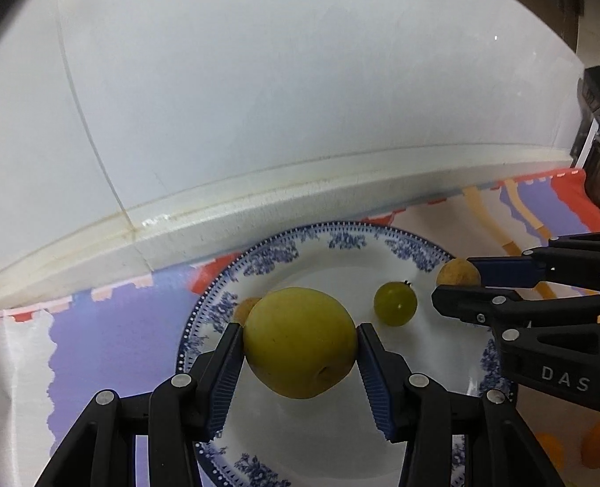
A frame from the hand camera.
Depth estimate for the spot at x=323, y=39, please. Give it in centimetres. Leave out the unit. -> 13.3
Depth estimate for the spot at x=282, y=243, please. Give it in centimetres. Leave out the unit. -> 20.6
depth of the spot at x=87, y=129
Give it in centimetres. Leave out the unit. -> 11.9
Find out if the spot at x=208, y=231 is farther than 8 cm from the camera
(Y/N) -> Y
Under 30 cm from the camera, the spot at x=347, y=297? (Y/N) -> Y
